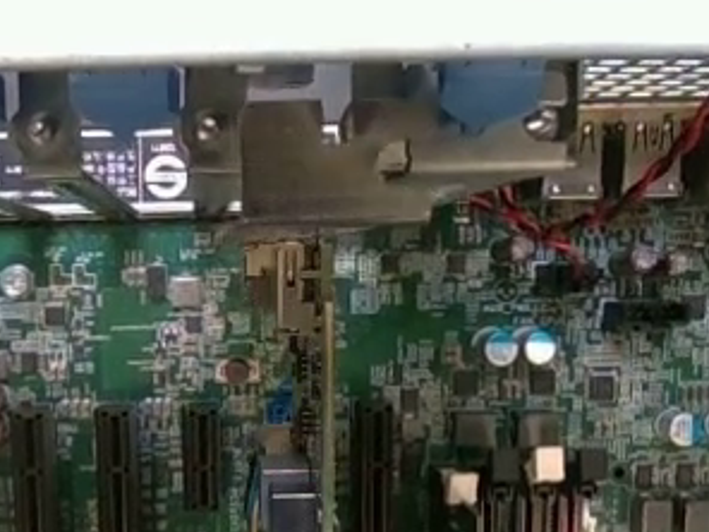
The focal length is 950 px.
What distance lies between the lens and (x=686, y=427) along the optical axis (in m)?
0.235

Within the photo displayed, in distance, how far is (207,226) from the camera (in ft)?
0.737

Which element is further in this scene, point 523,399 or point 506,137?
point 523,399

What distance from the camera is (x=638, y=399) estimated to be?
0.241 metres

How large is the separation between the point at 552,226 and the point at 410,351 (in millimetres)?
44

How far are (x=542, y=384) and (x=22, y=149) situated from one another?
0.156 m

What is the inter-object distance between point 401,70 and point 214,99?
22 mm

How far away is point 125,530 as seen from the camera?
0.217 metres

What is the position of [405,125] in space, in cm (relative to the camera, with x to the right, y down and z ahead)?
(0.6, -1.7, 11.9)

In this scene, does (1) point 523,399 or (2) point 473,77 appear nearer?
(2) point 473,77

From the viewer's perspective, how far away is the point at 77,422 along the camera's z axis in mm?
219

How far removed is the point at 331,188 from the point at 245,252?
0.101 m

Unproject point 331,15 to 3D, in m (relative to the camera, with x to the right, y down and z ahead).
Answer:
(-0.002, -0.019, 0.077)

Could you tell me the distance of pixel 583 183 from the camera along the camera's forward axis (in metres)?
0.222

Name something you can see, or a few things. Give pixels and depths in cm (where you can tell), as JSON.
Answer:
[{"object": "silver bracket", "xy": [365, 161], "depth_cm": 12.4}, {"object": "card", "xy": [286, 530]}]

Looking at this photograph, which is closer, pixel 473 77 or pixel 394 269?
pixel 473 77

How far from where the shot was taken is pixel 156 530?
0.728 feet

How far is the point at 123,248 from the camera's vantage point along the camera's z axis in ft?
0.727
